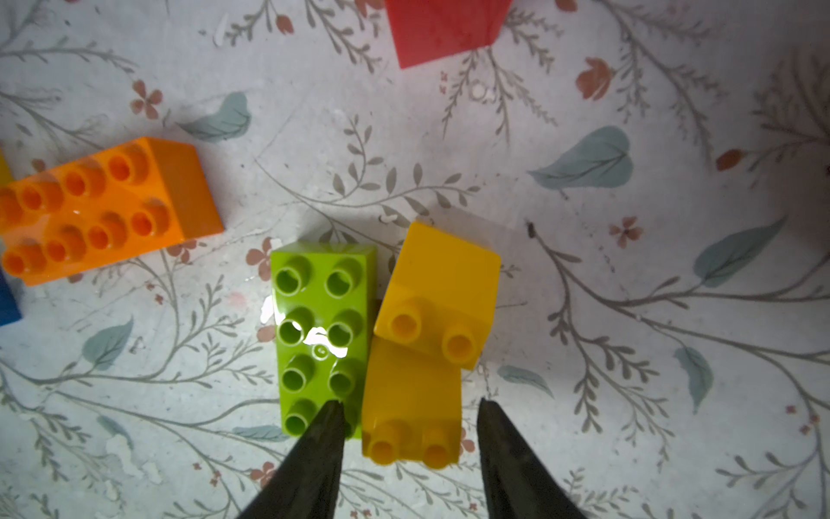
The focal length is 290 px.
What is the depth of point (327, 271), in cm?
9.1
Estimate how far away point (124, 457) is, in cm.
13.6
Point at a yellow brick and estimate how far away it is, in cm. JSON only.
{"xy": [439, 299], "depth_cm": 8.1}
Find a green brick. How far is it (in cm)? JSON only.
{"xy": [324, 278], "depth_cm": 9.2}
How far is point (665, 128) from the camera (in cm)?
9.7
